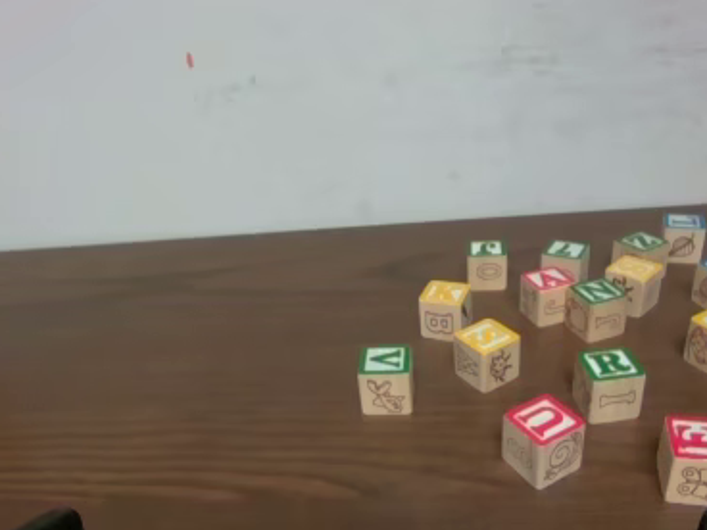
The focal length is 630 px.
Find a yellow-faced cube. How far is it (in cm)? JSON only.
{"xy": [487, 342], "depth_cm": 37.7}
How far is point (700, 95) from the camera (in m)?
0.550
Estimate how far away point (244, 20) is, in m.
0.531
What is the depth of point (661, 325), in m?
0.429
